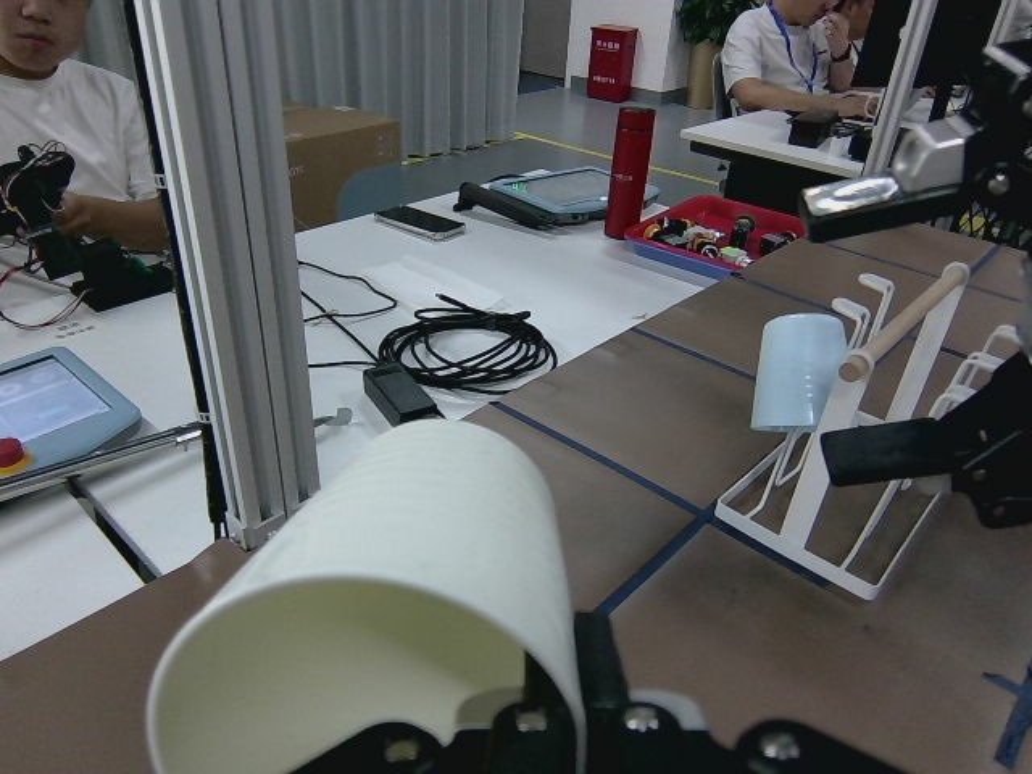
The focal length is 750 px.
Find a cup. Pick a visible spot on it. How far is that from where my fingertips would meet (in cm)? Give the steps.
Where the fingertips would meet: pixel (578, 658), depth ≈ 16.0 cm
Cup: pixel (803, 345), depth ≈ 55.4 cm
Ahead = object depth - fingertip depth = 55.4 - 16.0 = 39.4 cm
Right of the fingertips ≈ 19.8 cm
Down from the fingertips ≈ -9.0 cm
Distance = √(ahead² + right² + down²) = √(39.4² + 19.8² + (-9.0)²) = 45.0 cm
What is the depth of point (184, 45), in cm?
36.8
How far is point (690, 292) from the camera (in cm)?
117.5
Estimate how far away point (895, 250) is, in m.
1.177
